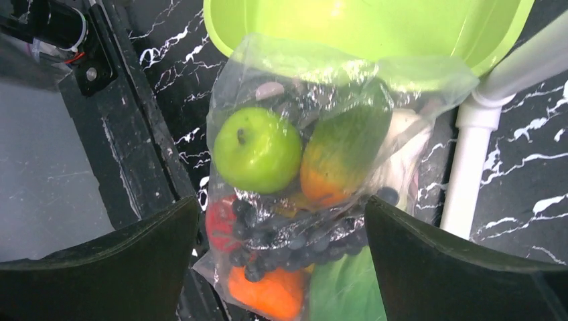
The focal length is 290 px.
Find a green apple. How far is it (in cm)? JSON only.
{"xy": [257, 145], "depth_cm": 23.1}
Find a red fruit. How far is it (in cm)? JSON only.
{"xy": [220, 215], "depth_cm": 27.0}
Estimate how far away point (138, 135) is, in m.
0.420
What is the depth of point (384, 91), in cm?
19.1
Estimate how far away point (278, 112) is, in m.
0.229
